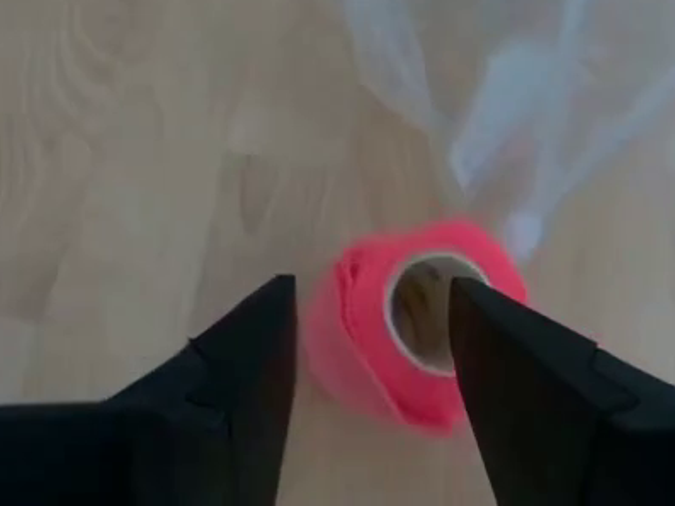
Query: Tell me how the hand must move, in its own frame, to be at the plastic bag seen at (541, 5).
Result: Shift 8.7 cm right, 5.2 cm up and 16.3 cm forward.
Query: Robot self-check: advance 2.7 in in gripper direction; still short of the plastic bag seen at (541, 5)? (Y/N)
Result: Y.
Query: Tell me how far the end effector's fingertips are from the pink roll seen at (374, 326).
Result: That's about 2.2 cm.
